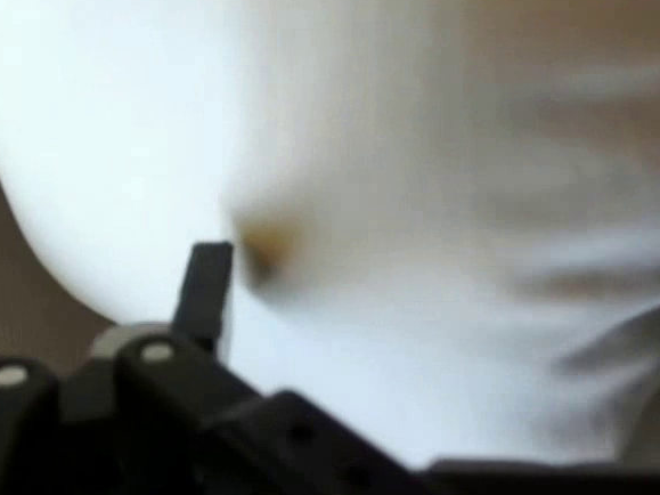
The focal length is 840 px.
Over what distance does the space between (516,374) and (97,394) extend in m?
0.071

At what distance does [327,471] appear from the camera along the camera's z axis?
0.285ft

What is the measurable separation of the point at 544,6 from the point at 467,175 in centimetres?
2.8

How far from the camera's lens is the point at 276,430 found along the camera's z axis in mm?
93

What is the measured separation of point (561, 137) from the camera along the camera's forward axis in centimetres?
12.6

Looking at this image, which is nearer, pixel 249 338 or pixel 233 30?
pixel 233 30

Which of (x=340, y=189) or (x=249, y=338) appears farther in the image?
(x=249, y=338)

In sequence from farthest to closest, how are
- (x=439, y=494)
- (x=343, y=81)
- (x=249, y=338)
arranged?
(x=249, y=338), (x=343, y=81), (x=439, y=494)

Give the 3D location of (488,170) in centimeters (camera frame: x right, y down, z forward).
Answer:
(2.4, -1.2, 13.1)

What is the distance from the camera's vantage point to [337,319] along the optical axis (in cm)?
15.8

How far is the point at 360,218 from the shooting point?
5.72 inches

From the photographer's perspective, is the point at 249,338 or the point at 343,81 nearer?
the point at 343,81

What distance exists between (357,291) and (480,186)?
0.032m

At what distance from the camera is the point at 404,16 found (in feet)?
0.413

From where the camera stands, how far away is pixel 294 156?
14.7 cm

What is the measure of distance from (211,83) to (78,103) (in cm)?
4.8

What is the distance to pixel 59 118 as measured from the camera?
0.635 feet

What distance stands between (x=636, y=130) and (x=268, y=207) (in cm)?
6.5

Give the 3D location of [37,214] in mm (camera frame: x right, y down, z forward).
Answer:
(-82, -9, 230)

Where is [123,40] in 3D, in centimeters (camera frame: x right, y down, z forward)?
(-4.1, -4.1, 16.3)

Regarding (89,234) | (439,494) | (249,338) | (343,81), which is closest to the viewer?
(439,494)

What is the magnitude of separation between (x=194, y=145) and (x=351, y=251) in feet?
0.131

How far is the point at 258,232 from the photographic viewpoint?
16.0 cm
